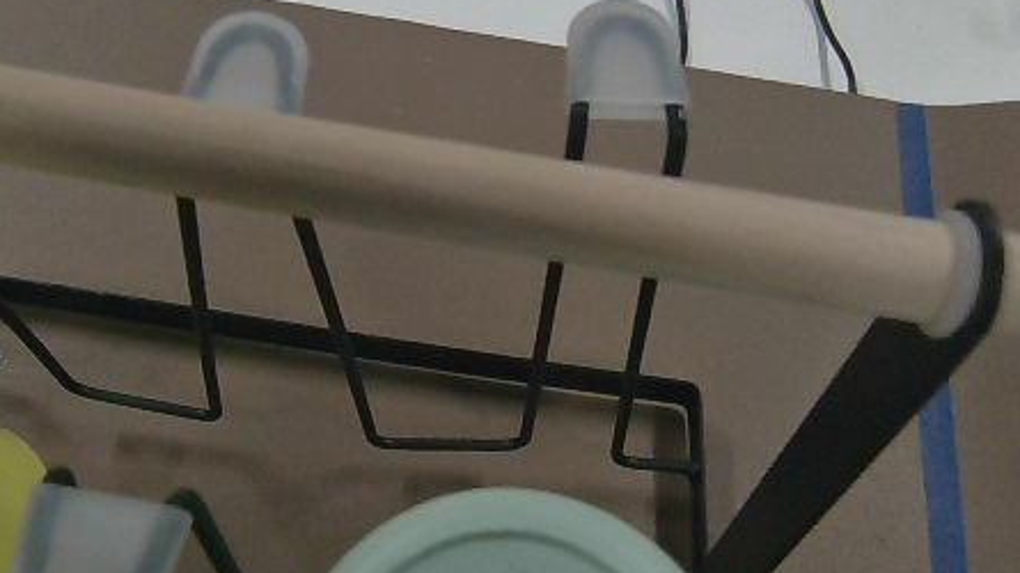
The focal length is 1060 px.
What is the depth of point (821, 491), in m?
0.186
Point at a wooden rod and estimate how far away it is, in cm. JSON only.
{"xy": [881, 264], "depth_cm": 13.7}
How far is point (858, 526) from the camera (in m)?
0.304
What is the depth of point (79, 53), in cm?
39.5
